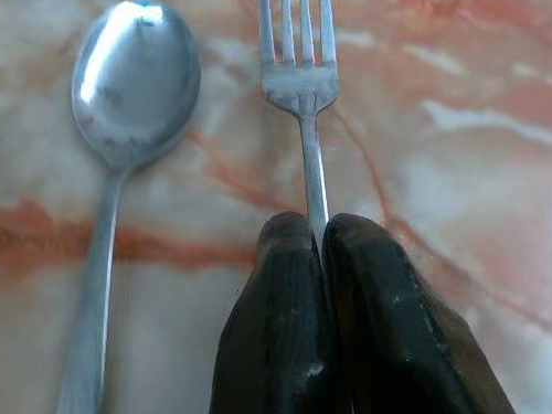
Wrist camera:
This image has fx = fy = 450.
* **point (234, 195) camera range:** 12.1 centimetres.
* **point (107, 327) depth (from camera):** 10.4 centimetres.
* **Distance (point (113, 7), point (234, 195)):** 9.0 centimetres.
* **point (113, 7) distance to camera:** 15.6 centimetres.
